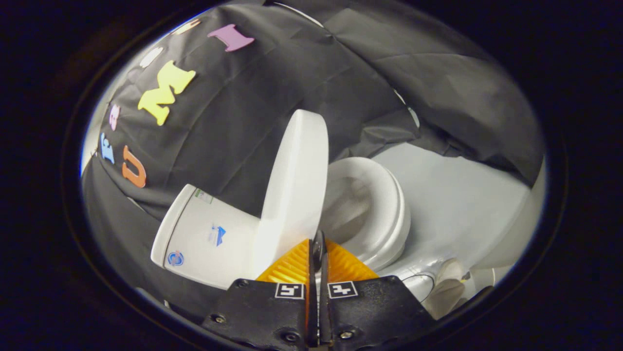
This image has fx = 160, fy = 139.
[request] Pick the farther one: pixel (295, 65) or pixel (214, 262). Reply in plain English.
[reply] The farther one is pixel (295, 65).
[request] does the camera sit more than 0.2 metres from the tank at (204, 239)
[reply] yes
[request] Please compute the straight-line distance between pixel (295, 65) and the tank at (204, 239). Reply in plain English.
[reply] Roughly 0.934 metres.
[request] How far back from the lens is pixel (446, 138)? Reply in plain English.
[reply] The depth is 0.525 metres.
[request] Pixel (251, 179) is how far from the camera? Reply in plain English.
[reply] The depth is 0.999 metres.
[request] In this picture, how far from the camera is pixel (300, 61)? Reply in plain English.
[reply] Roughly 0.569 metres from the viewpoint.
[request] How far from the camera would you say pixel (312, 72) is? Reply in plain English.
[reply] The depth is 0.626 metres.
